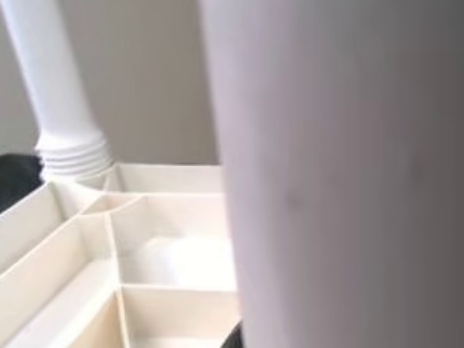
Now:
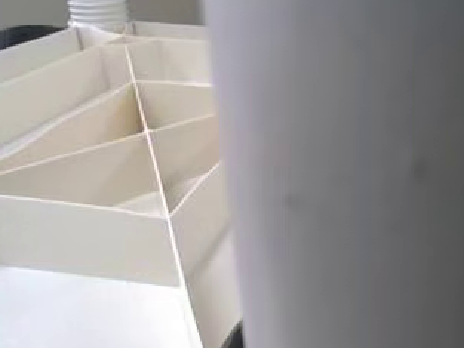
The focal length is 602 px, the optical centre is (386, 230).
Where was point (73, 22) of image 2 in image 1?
[47, 176]
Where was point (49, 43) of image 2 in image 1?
[15, 217]
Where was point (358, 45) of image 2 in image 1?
out of view
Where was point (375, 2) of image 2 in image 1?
out of view
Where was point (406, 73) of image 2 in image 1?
out of view
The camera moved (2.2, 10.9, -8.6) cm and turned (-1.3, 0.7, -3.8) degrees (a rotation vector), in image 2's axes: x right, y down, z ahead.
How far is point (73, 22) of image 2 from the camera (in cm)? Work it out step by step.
Same point in image 1: (47, 176)
Lens distortion: small
Without the rotation = (47, 176) rotated by (1.3, -0.7, 3.8) degrees = (41, 139)
Shift in y = 139 - 22 = 117 px
Pixels from centre = 139 - 230 = -91 px
Depth = (focal length · move down - pixels from centre · move ahead) / shift = (602 · 10.9 - (-91) · (-8.6)) / 117 = (6561.8 - 782.6) / 117 = 5779.2 / 117 = 49.4 cm
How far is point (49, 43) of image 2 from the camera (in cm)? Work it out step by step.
Same point in image 1: (15, 217)
Lens distortion: small
Without the rotation = (15, 217) rotated by (1.3, -0.7, 3.8) degrees = (6, 178)
Shift in y = 178 - 43 = 135 px
Pixels from centre = 178 - 230 = -52 px
Depth = (focal length · move down - pixels from centre · move ahead) / shift = (602 · 10.9 - (-52) · (-8.6)) / 135 = (6561.8 - 447.2) / 135 = 6114.6 / 135 = 45.3 cm
